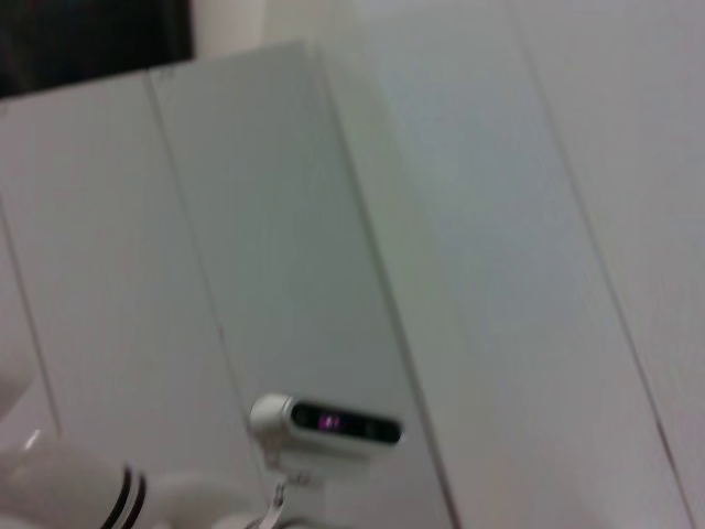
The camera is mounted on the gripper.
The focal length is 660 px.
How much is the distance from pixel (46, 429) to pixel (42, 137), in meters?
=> 0.60
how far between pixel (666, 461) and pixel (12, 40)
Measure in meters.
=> 3.83
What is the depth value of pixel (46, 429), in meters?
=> 1.35
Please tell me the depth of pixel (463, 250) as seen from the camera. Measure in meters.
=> 0.96
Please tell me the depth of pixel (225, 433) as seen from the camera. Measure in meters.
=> 1.39
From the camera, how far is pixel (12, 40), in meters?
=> 3.53
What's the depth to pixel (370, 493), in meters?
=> 1.41
